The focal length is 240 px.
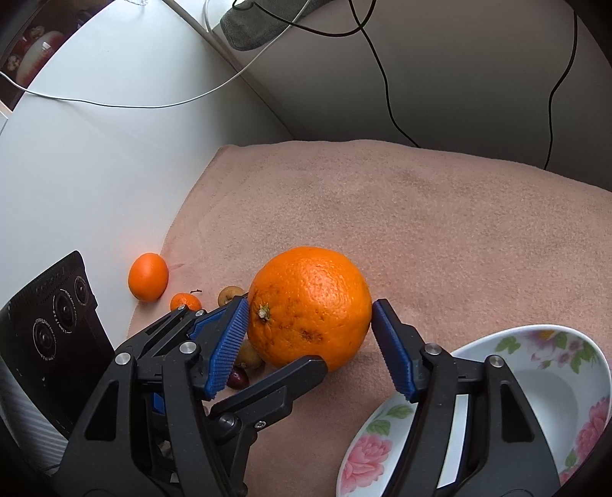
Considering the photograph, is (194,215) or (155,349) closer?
(155,349)

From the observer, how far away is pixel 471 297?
11.9 cm

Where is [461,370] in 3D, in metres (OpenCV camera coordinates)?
(0.054, 0.045, 0.060)

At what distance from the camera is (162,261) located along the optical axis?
31.0 centimetres

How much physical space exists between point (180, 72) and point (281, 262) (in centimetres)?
38.9

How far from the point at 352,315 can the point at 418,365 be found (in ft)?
0.134

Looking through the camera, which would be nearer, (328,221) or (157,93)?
(328,221)

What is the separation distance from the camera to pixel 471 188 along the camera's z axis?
0.470 feet

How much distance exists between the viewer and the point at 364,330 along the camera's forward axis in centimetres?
10.8

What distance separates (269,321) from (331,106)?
1.199 feet

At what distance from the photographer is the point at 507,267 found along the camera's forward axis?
111mm

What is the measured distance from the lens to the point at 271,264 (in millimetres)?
123

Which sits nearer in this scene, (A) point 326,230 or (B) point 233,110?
(A) point 326,230

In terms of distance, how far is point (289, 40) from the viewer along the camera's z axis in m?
0.246

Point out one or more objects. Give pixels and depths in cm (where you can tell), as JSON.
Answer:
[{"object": "pink cloth", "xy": [420, 229], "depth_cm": 15.5}, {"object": "small mandarin", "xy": [148, 276], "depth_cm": 28.2}, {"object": "flowered white bowl", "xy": [535, 401]}, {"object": "large orange", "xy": [310, 306], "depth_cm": 10.2}]

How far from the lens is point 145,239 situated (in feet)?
1.048

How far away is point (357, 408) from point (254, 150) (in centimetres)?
33.0

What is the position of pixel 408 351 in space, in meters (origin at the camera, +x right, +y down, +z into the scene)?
(0.037, 0.040, 0.073)
